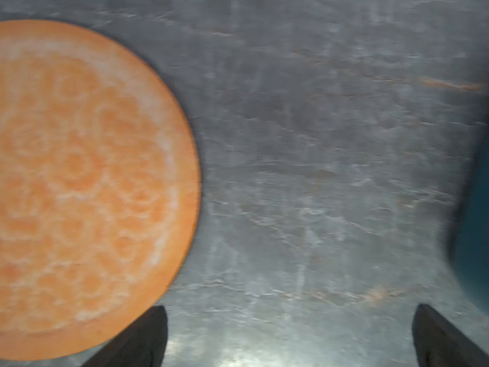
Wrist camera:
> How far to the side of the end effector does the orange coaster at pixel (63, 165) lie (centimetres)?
Left by 15.7 centimetres
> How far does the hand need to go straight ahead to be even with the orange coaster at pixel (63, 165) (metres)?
Approx. 0.101 metres
